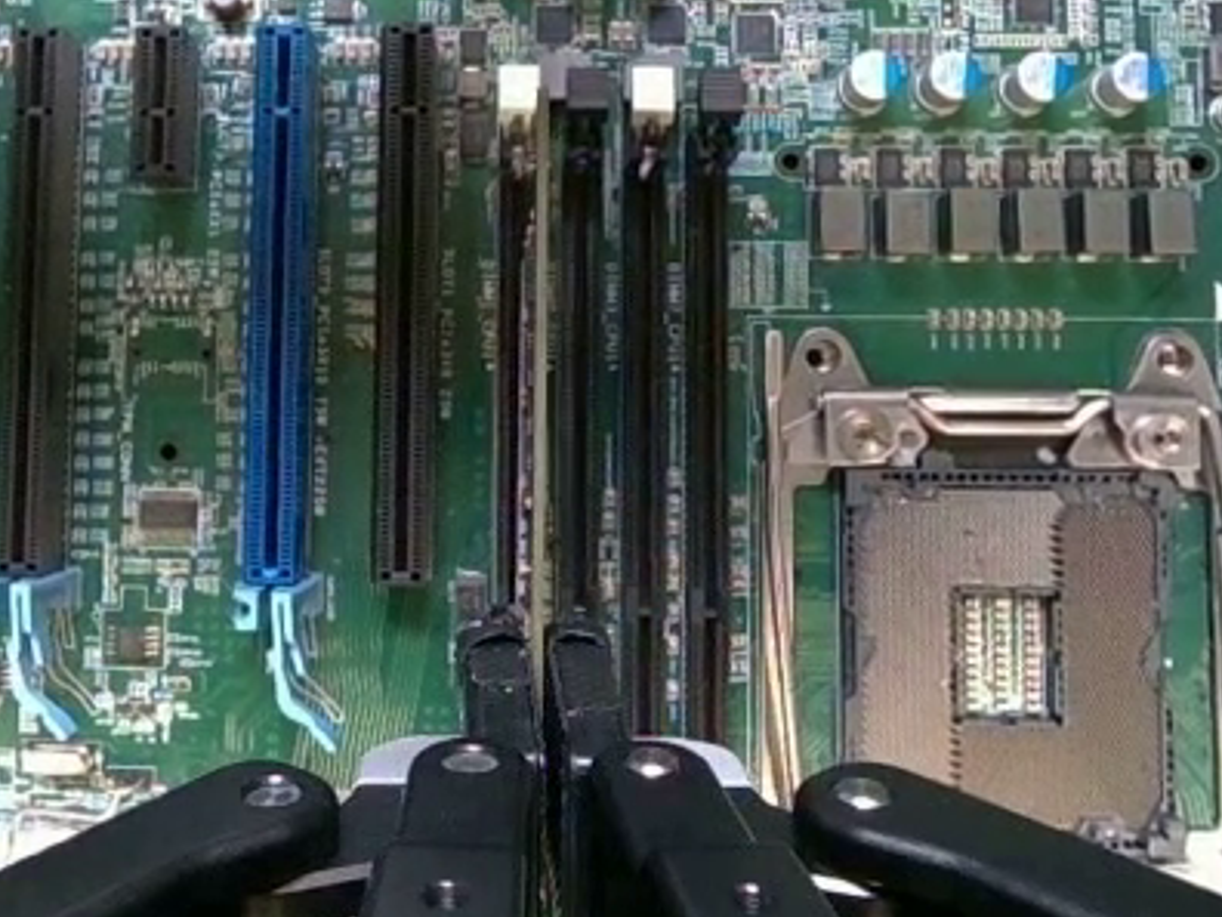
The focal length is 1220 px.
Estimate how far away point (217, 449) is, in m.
0.202
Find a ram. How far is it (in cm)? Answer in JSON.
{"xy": [541, 347], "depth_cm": 19.7}
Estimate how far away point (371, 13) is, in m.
0.207
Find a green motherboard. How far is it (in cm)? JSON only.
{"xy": [162, 591], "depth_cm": 20.1}
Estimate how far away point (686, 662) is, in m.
0.193
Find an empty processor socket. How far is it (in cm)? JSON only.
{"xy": [995, 622], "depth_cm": 19.1}
